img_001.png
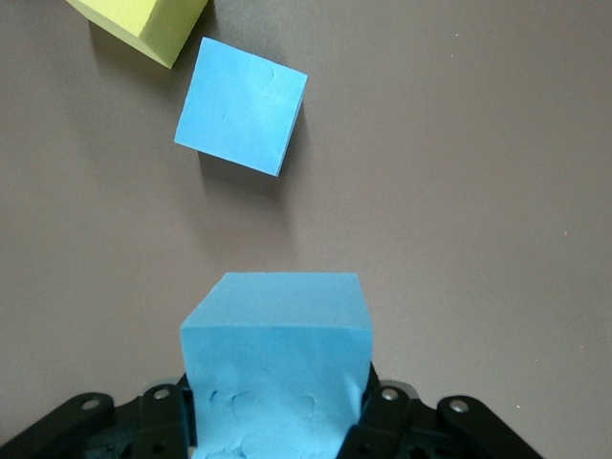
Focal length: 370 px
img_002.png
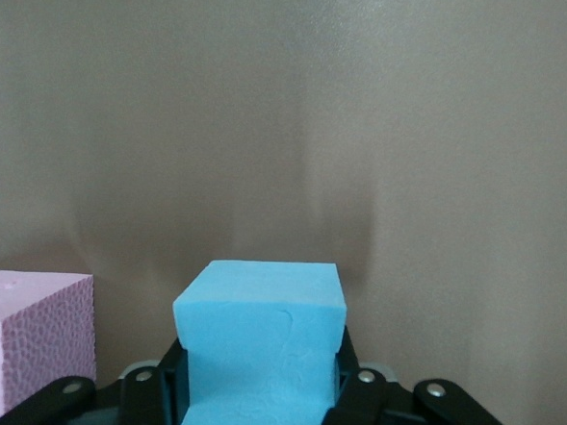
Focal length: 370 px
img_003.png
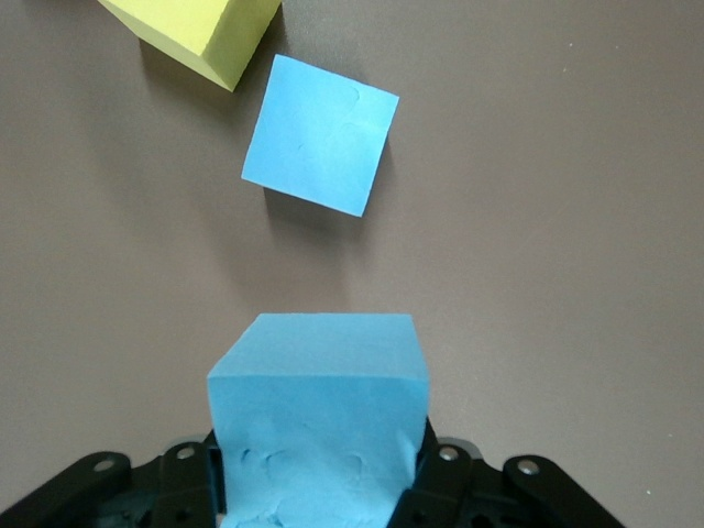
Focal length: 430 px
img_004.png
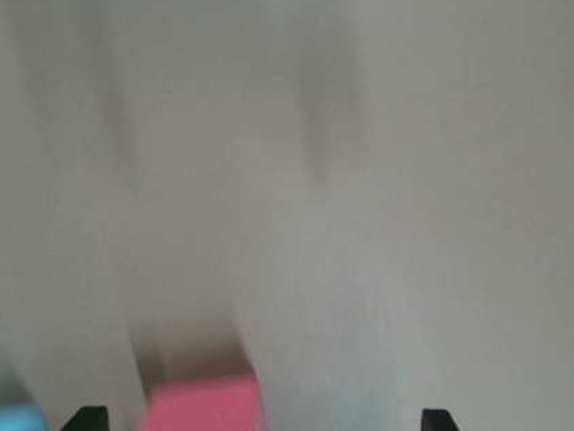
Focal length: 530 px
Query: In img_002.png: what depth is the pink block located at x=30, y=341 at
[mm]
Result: 145
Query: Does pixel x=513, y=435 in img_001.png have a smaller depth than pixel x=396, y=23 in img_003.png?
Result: yes
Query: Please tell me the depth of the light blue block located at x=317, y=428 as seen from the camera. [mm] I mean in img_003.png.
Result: 116
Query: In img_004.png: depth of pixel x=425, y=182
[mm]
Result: 279
